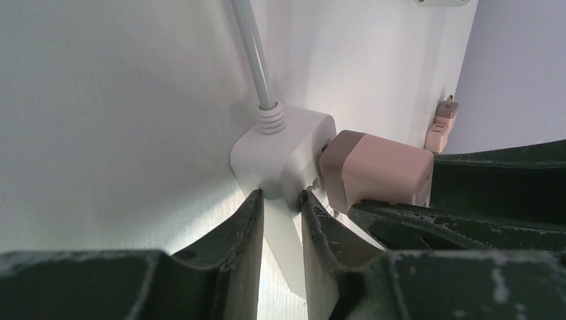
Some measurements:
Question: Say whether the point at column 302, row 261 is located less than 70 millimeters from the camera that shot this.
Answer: no

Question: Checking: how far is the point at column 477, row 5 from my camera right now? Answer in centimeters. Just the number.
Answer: 54.9

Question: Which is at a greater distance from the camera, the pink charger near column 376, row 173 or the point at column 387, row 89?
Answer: point at column 387, row 89

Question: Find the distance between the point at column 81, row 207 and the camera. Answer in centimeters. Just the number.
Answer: 9.5

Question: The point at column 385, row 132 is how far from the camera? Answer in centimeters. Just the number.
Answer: 31.5

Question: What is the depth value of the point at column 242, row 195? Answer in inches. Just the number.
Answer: 6.2

